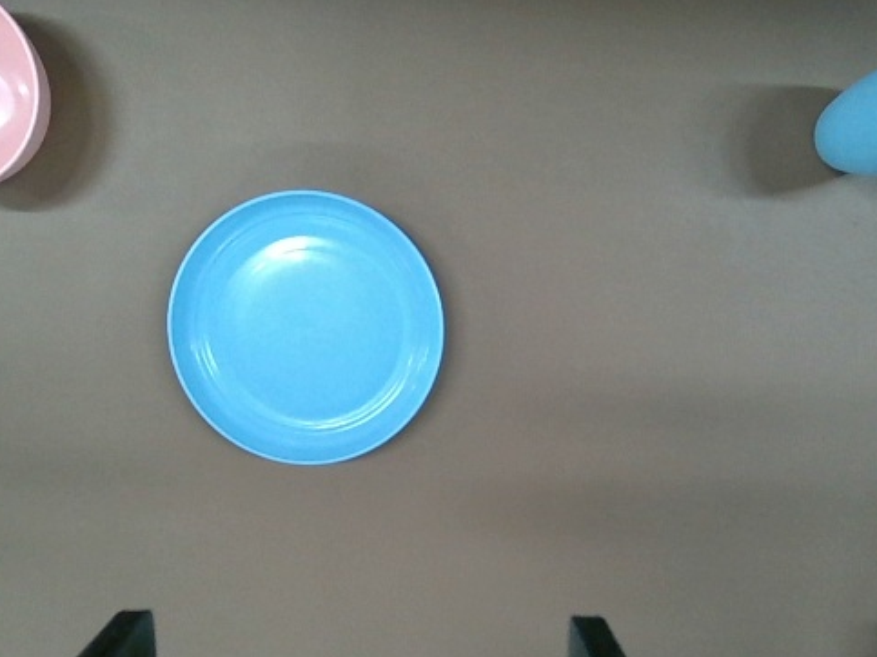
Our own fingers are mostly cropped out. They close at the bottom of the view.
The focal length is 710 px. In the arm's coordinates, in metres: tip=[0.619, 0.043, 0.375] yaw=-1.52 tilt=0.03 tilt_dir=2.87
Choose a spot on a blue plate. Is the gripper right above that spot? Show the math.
Blue plate: pixel (304, 305)
Spot straight below the gripper: (399, 388)
Offset right in the image ~ -0.070 m
Offset up in the image ~ 0.063 m
Image right, in the arm's axes = (cos(yaw), sin(yaw)) = (cos(-1.52), sin(-1.52)) = (0.051, -0.999)
Image up, in the arm's axes = (-sin(yaw), cos(yaw)) = (0.999, 0.051)
Move = offset right * image right + offset up * image up = -0.070 * (0.051, -0.999) + 0.063 * (0.999, 0.051) = (0.059, 0.073) m
New position = tip + move = (0.619, 0.043) + (0.059, 0.073) = (0.678, 0.116) m
Distance to move = sqrt(0.059**2 + 0.073**2) = 0.094 m
Lined up (within 0.02 m)? 0.094 >= 0.02, so no
